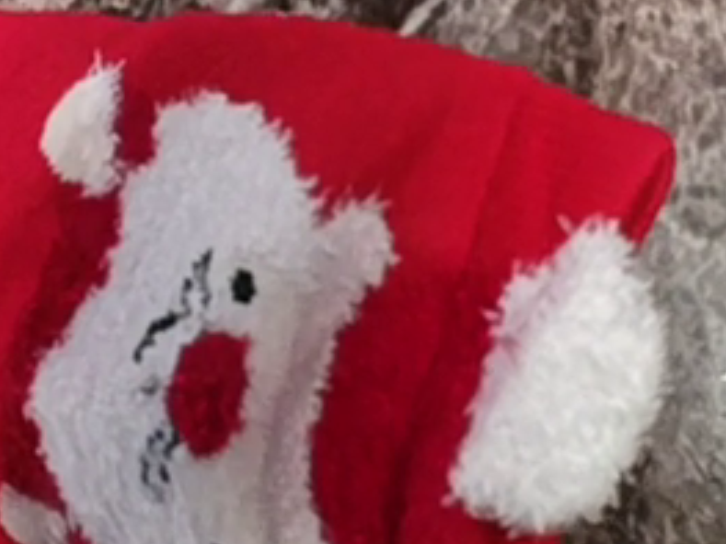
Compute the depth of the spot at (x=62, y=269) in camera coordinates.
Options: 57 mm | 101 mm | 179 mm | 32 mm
101 mm
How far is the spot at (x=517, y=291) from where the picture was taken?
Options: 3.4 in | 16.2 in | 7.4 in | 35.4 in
3.4 in
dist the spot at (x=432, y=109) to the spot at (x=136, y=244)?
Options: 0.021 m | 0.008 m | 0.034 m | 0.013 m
0.034 m
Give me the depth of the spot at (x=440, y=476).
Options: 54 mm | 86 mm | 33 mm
86 mm
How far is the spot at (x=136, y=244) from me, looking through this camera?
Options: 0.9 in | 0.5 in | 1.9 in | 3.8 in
3.8 in
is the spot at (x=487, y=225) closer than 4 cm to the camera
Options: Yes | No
No
